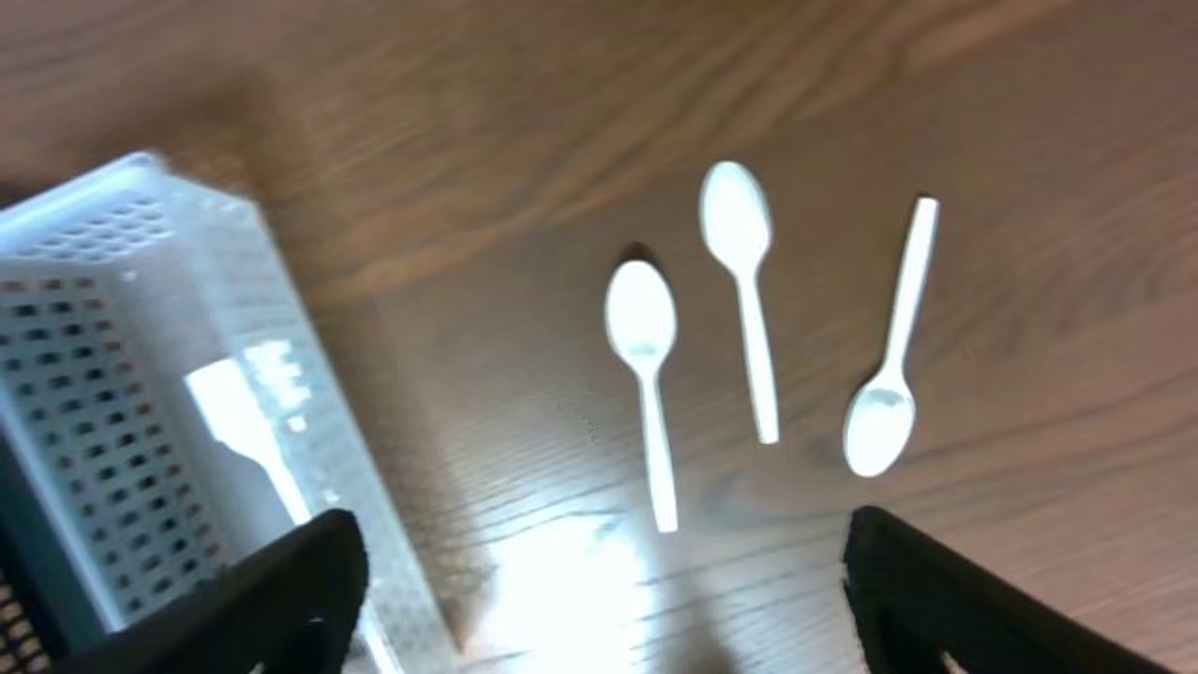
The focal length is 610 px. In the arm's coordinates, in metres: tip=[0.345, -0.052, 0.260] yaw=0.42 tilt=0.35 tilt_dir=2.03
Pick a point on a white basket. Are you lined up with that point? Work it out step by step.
White basket: pixel (146, 293)
Spot straight below the gripper: (602, 358)
Error right in the picture ≈ -0.275 m
Error up in the picture ≈ 0.039 m
Picture right, in the arm's axes = (cos(yaw), sin(yaw)) = (cos(0.42), sin(0.42)) = (0.913, 0.408)
Picture up, in the arm's axes = (-sin(yaw), cos(yaw)) = (-0.408, 0.913)
Move = error right × picture right + error up × picture up = -0.275 × (0.913, 0.408) + 0.039 × (-0.408, 0.913) = (-0.267, -0.077) m
Target = tip + move = (0.345, -0.052) + (-0.267, -0.077) = (0.078, -0.129) m
Length of the move = √((-0.267)² + (-0.077)²) = 0.278 m
Lined up (within 0.02 m)? 0.278 ≥ 0.02, so no
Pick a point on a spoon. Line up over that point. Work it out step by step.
Spoon: pixel (880, 422)
Spot straight below the gripper: (602, 358)
Error right in the picture ≈ 0.167 m
Error up in the picture ≈ -0.037 m
Picture right, in the arm's axes = (cos(yaw), sin(yaw)) = (cos(0.42), sin(0.42)) = (0.913, 0.408)
Picture up, in the arm's axes = (-sin(yaw), cos(yaw)) = (-0.408, 0.913)
Move = error right × picture right + error up × picture up = 0.167 × (0.913, 0.408) + (-0.037) × (-0.408, 0.913) = (0.168, 0.034) m
Target = tip + move = (0.345, -0.052) + (0.168, 0.034) = (0.513, -0.018) m
Length of the move = √(0.168² + 0.034²) = 0.171 m
Lined up before the move (within 0.02 m)? 0.171 ≥ 0.02, so no
